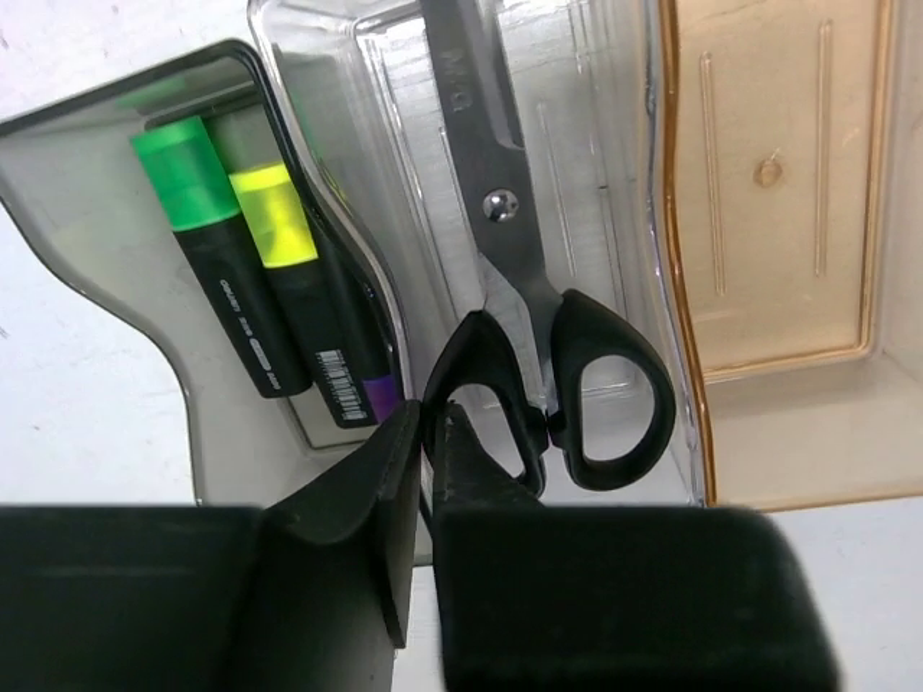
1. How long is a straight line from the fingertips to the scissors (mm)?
44 mm
